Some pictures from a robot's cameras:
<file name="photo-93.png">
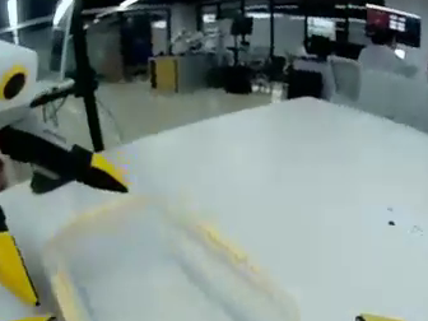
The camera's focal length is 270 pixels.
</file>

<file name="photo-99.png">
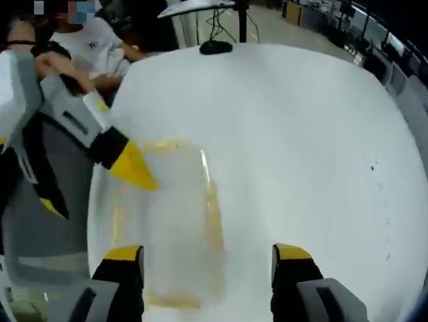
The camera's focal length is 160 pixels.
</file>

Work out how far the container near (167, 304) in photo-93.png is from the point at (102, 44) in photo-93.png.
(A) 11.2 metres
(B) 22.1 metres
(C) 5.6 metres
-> (C)
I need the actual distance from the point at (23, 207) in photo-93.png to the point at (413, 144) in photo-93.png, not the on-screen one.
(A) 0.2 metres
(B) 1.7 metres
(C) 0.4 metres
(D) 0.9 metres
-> (D)
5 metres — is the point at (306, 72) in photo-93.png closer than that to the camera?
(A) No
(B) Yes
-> (B)
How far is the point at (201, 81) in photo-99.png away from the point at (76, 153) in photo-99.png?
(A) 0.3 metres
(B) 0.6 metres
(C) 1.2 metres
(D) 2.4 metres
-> (A)
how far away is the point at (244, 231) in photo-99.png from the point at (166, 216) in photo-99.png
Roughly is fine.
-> 0.1 metres
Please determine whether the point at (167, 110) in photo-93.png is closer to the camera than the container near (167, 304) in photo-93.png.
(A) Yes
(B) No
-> (B)
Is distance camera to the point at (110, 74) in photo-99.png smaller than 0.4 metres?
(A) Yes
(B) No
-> (B)
